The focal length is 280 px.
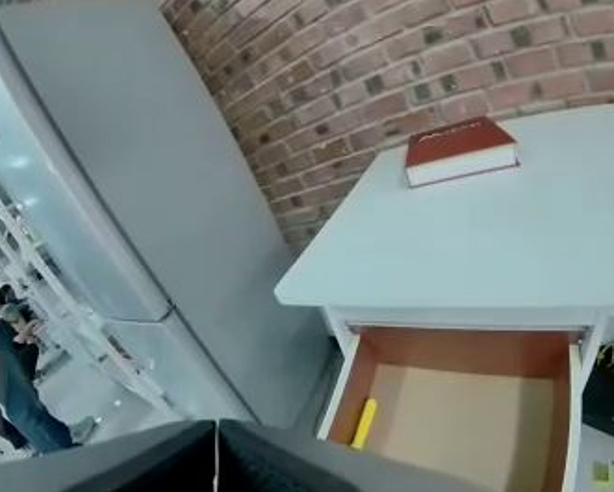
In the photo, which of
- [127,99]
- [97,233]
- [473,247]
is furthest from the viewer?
[127,99]

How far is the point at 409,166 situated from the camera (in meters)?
0.464

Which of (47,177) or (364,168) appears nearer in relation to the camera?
(47,177)

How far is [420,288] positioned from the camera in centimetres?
26.2

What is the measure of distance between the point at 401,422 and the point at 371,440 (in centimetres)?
5.3

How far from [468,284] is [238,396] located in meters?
0.688

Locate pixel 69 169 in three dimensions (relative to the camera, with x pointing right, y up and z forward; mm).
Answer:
(-443, 169, 418)

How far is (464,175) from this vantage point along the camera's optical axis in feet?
1.410

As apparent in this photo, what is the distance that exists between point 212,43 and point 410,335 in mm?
943

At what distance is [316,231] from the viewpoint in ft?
3.340

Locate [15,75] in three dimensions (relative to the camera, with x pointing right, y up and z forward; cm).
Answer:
(-53.1, 37.9, 33.1)

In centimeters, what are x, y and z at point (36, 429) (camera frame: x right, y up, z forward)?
(-108.6, -75.7, 65.1)

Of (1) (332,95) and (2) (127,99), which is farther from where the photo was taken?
(1) (332,95)

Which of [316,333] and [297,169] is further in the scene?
[316,333]

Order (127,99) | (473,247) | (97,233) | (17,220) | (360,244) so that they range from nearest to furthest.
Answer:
(473,247)
(360,244)
(97,233)
(127,99)
(17,220)

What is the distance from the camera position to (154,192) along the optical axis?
58.6 cm

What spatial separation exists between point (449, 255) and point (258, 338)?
65.3cm

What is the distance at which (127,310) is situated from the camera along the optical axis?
1.964 feet

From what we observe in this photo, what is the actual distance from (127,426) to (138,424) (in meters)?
0.090

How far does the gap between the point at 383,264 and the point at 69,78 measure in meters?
0.706

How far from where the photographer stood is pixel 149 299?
0.529 meters

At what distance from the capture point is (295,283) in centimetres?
35.1

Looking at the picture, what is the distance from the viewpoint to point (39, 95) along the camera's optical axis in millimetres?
378
